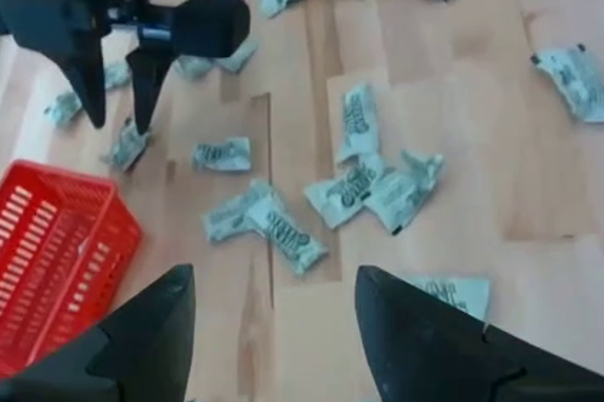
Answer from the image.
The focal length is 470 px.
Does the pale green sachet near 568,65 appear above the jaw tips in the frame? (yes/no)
Yes.

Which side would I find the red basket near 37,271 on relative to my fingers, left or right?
Hmm, left.

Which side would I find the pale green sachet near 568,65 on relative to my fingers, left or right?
Hmm, right.

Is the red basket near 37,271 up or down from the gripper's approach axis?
Shift down.

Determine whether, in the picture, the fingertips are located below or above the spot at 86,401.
The fingertips appear above the spot at 86,401 in the picture.

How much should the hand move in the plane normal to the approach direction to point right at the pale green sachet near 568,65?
It's 18.4 centimetres right and 4.1 centimetres up.

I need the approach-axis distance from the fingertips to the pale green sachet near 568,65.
About 18.4 centimetres.

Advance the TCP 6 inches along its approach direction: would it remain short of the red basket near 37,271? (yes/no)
yes

